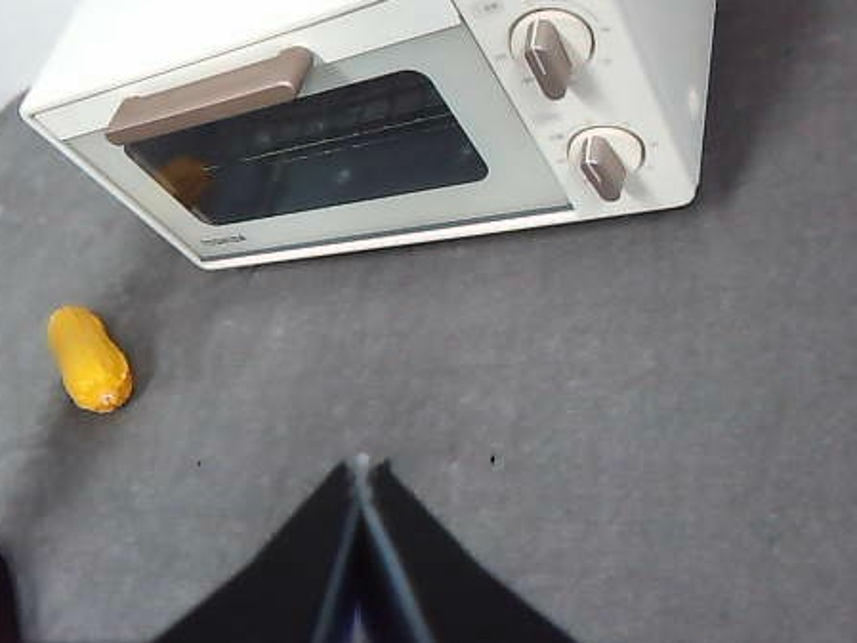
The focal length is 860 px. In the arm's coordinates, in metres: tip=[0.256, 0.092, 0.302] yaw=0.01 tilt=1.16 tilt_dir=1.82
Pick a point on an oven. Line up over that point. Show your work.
Oven: pixel (392, 73)
Where the gripper would land: below the picture
Offset right in the picture ≈ -0.047 m
Offset up in the picture ≈ 0.302 m
Picture right, in the arm's axes = (cos(yaw), sin(yaw)) = (cos(0.01), sin(0.01)) = (1.000, 0.010)
Picture up, in the arm's axes = (-sin(yaw), cos(yaw)) = (-0.010, 1.000)
Move = offset right · picture right + offset up · picture up = -0.047 · (1.000, 0.010) + 0.302 · (-0.010, 1.000) = (-0.050, 0.302) m
Target = tip + move = (0.256, 0.092) + (-0.050, 0.302) = (0.206, 0.394) m
Length of the move = √((-0.050)² + 0.302²) = 0.306 m
Already lined up (within 0.02 m)? 0.306 ≥ 0.02, so no
